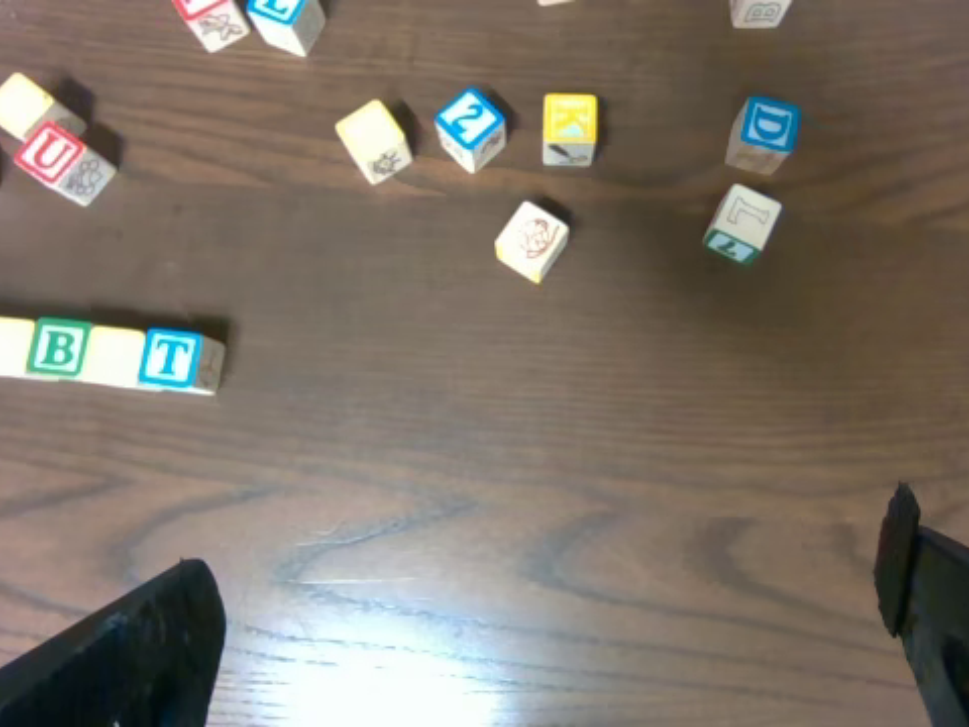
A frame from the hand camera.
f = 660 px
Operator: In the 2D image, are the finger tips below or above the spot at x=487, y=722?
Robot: above
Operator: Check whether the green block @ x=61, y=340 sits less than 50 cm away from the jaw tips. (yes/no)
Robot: yes
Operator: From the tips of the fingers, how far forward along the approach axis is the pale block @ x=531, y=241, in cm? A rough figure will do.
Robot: 28 cm
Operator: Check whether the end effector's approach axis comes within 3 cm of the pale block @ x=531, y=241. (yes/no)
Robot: yes
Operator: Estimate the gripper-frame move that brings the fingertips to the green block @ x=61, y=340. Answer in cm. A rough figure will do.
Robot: 26 cm to the left, then 6 cm down, then 25 cm forward
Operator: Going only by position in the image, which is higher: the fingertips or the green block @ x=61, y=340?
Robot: the green block @ x=61, y=340
